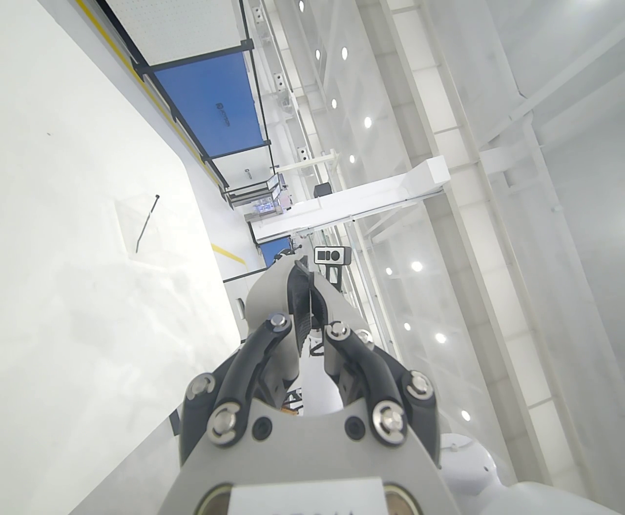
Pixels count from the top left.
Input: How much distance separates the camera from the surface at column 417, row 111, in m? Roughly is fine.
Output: 3.16
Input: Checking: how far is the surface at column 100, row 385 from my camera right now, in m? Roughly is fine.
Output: 0.22
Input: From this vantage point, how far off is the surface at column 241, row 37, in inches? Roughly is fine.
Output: 58
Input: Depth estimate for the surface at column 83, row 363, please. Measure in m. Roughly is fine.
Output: 0.21
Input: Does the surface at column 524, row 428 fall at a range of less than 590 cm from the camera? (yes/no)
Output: yes
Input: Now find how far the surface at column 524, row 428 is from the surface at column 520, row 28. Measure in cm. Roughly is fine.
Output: 459
